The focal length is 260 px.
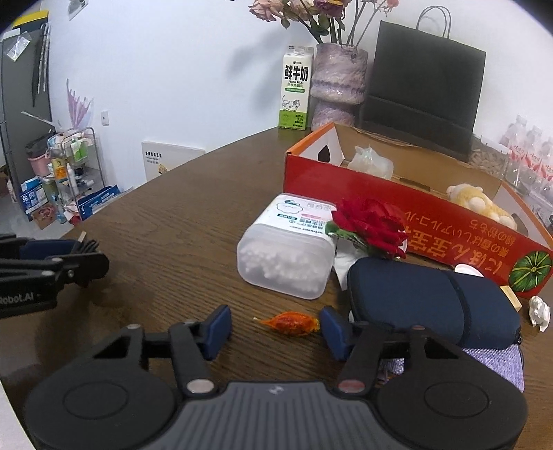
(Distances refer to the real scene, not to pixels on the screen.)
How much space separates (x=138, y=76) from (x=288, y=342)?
1253mm

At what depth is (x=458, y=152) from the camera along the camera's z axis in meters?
0.433

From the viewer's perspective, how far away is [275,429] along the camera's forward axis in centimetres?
4.2

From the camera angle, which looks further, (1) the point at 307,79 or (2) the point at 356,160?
(1) the point at 307,79

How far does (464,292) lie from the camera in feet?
0.436

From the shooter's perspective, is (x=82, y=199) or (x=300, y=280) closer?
(x=300, y=280)

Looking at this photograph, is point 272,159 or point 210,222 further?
point 272,159

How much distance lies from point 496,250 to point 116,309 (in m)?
0.335

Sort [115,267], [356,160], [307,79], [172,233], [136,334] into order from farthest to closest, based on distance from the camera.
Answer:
[307,79], [356,160], [172,233], [115,267], [136,334]

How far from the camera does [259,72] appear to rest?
65.1 cm

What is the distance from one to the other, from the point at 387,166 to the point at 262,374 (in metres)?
0.293

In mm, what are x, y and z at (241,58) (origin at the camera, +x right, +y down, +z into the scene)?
(-111, -603, 642)

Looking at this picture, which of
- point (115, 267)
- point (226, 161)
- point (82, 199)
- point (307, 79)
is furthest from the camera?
point (82, 199)

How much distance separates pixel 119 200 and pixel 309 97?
0.513 meters

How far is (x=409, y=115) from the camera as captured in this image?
1.482 feet

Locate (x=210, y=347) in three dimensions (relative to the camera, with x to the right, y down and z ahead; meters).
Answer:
(-0.026, 0.038, 0.094)

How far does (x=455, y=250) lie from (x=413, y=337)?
0.581 feet

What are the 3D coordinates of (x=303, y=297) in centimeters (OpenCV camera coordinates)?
(1.9, 3.4, 18.1)

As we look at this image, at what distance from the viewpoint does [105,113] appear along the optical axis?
42.00 inches

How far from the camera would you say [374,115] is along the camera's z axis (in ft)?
1.608

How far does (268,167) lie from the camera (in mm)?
386

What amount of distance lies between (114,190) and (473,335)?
5.536ft

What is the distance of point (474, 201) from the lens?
0.245m
